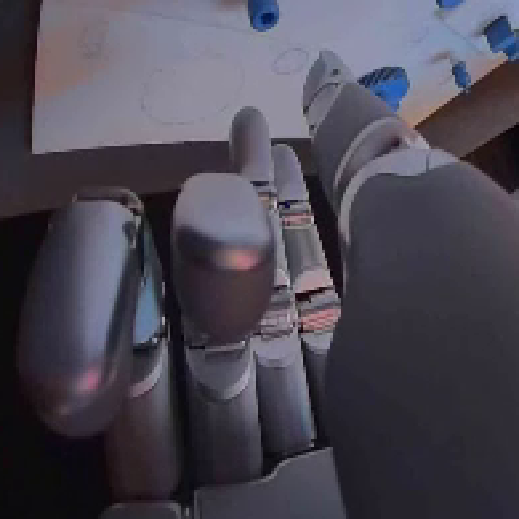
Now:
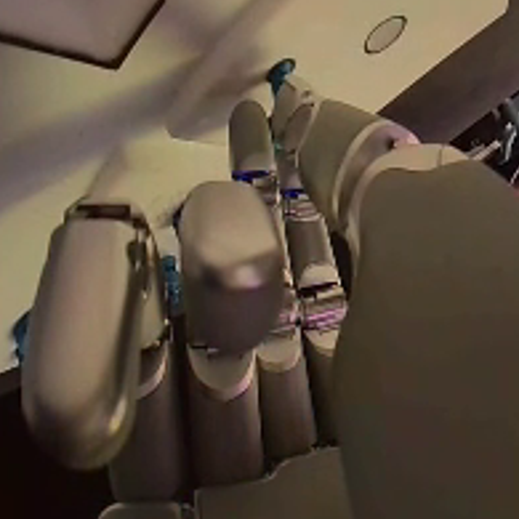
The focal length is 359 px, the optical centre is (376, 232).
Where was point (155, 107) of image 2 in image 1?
out of view
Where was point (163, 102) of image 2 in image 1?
out of view
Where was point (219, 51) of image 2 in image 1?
out of view
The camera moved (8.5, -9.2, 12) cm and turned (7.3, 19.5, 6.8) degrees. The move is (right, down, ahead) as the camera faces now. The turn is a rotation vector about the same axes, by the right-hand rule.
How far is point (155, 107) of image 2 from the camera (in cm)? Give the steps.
In image 1: out of view, so can't triangulate
Depth ≈ 10.7 cm
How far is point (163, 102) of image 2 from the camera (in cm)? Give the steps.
In image 1: out of view, so can't triangulate
Depth ≈ 10.8 cm
